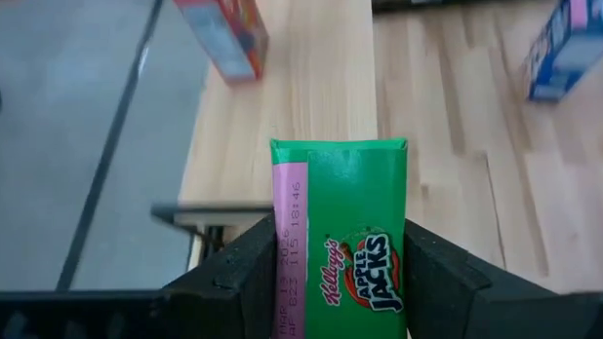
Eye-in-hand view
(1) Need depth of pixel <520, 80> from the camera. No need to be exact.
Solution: 45 cm.
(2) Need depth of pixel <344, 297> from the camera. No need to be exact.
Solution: 8 cm.
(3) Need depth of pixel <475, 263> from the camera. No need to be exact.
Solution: 7 cm.
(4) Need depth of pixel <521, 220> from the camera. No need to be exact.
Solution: 38 cm.
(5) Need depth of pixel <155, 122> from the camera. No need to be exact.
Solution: 169 cm.
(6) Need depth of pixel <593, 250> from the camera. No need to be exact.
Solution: 35 cm.
